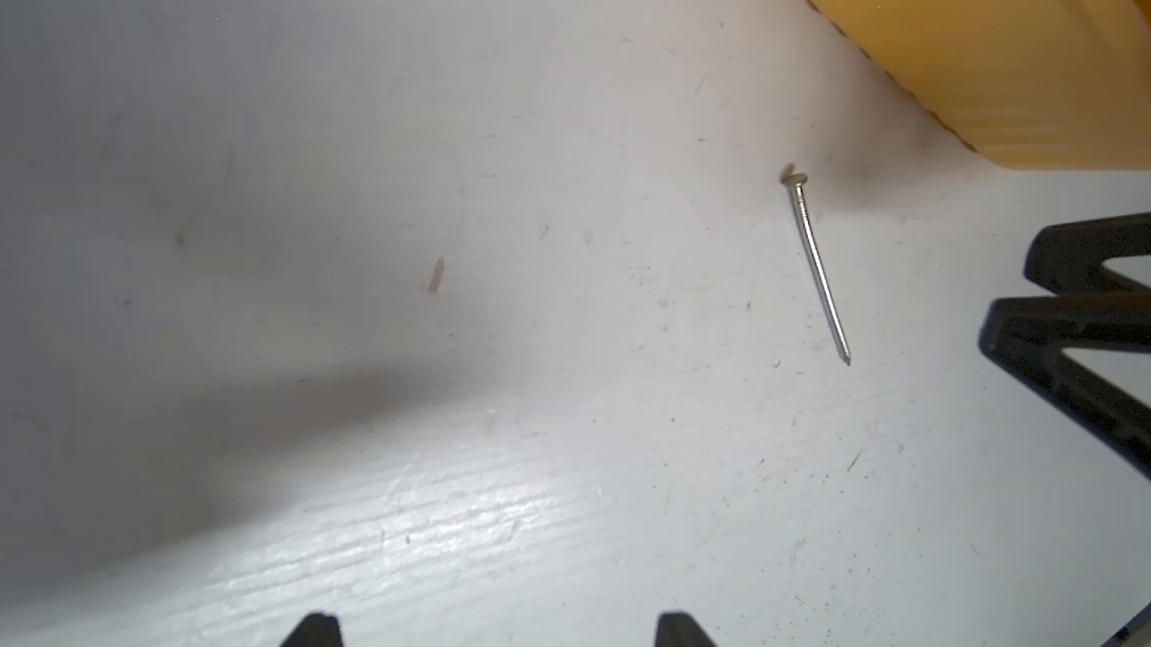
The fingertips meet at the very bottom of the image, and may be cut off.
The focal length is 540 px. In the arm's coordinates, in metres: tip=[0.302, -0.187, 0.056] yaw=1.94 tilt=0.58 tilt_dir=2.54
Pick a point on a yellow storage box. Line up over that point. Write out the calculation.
Yellow storage box: at (1069, 3)
Where the gripper would land: (421, 525)
Error right in the picture ≈ 0.126 m
Error up in the picture ≈ 0.111 m
Picture right, in the arm's axes = (cos(yaw), sin(yaw)) = (cos(1.94), sin(1.94)) = (-0.361, 0.933)
Picture up, in the arm's axes = (-sin(yaw), cos(yaw)) = (-0.933, -0.361)
Move = error right × picture right + error up × picture up = 0.126 × (-0.361, 0.933) + 0.111 × (-0.933, -0.361) = (-0.149, 0.077) m
New position = tip + move = (0.302, -0.187) + (-0.149, 0.077) = (0.153, -0.110) m
Distance to move = √((-0.149)² + 0.077²) = 0.168 m
Lined up before the move (within 0.02 m)? 0.168 ≥ 0.02, so no
